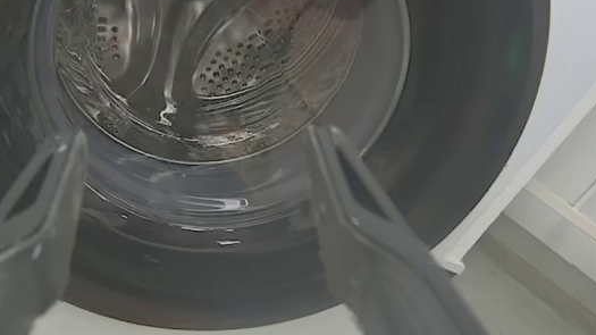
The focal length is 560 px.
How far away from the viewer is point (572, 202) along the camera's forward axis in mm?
1948

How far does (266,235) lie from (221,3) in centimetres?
21.1

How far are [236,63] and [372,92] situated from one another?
121 mm

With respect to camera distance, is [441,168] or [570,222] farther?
[570,222]

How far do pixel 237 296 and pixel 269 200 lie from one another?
0.092 meters

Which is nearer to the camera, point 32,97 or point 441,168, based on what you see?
point 32,97

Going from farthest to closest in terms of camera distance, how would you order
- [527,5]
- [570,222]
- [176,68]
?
[570,222]
[176,68]
[527,5]

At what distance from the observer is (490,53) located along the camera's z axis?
43.9 centimetres

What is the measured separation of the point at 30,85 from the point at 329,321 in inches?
15.27

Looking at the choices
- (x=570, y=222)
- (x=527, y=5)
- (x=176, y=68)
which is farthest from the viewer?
(x=570, y=222)

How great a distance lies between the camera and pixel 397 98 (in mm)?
472

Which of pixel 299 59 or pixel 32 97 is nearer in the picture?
pixel 32 97

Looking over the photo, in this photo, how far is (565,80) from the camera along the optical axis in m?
0.510

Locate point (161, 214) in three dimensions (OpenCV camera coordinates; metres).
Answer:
(-0.126, 0.044, 0.509)

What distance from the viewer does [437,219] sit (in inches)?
20.13

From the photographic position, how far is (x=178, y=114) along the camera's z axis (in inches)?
19.98

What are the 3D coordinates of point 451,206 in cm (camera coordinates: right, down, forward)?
(12.7, 3.2, 50.6)

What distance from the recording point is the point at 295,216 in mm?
514

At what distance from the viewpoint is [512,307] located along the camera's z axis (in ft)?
5.345

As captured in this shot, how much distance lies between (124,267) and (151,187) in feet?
0.249

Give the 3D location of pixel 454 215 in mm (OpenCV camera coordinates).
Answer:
(131, 40, 510)

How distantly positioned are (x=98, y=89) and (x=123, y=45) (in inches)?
1.81

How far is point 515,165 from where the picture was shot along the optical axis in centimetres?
55.3
